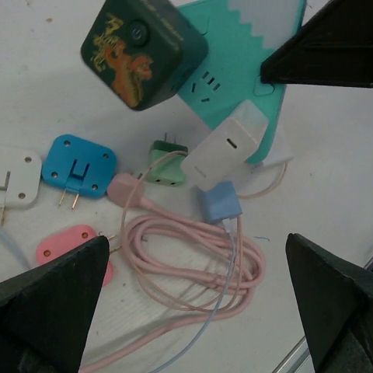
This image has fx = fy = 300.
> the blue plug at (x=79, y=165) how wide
63 millimeters.
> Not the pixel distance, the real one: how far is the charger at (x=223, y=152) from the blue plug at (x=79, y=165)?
180 millimeters.
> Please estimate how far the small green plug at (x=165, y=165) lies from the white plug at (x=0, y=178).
155 millimeters.
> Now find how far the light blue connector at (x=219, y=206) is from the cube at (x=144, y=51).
203 millimeters.
